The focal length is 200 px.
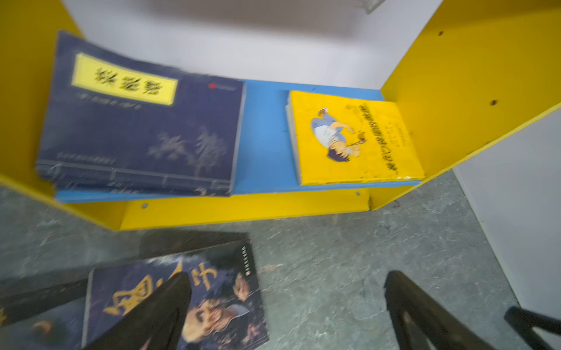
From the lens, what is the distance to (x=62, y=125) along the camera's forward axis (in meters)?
0.206

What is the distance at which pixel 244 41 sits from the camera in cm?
47.2

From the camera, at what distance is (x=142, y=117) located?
224mm

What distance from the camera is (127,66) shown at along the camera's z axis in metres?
0.231

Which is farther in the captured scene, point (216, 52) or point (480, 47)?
point (216, 52)

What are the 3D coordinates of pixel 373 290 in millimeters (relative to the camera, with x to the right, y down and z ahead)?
(173, 210, 375)

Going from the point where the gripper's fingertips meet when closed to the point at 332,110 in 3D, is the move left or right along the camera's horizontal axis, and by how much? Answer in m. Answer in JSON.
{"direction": "right", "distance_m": 0.085}

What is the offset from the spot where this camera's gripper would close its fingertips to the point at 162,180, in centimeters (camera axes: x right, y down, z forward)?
(-13.0, -4.3, 11.8)

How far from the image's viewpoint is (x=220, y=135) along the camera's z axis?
0.232 meters

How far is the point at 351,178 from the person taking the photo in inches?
11.25

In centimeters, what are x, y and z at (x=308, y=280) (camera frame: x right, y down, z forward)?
(4.6, 18.6, 36.2)

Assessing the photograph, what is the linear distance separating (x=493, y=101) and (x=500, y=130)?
0.034 meters

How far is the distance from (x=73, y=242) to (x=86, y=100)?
246 millimetres

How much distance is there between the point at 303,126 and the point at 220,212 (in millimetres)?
218

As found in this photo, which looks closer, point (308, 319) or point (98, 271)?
point (98, 271)

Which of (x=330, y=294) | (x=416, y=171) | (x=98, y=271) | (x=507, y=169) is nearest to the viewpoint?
(x=98, y=271)

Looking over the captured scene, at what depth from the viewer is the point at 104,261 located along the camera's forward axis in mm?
318

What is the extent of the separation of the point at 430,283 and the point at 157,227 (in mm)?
542

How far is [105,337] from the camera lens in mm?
63

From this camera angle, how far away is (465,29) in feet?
0.825

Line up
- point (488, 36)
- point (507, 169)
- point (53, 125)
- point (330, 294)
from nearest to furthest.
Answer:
1. point (53, 125)
2. point (488, 36)
3. point (330, 294)
4. point (507, 169)

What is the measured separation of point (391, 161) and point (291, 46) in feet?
1.189

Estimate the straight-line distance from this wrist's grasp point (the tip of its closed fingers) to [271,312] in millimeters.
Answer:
291

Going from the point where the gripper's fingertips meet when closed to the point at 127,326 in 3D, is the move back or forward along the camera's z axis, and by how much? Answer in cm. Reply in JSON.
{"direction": "back", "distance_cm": 2.7}

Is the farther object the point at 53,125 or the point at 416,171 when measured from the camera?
the point at 416,171

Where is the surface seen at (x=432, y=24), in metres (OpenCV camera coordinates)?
(0.225, -0.209, 0.296)

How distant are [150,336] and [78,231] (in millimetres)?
386
